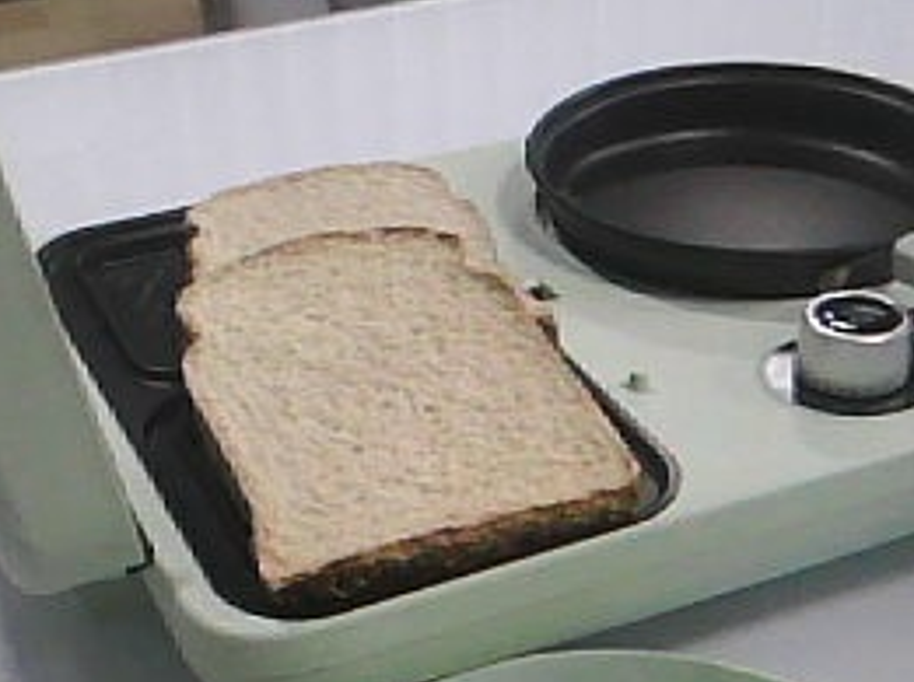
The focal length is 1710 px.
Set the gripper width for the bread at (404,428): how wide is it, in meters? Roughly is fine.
0.10 meters
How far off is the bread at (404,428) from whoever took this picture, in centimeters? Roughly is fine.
47 centimeters
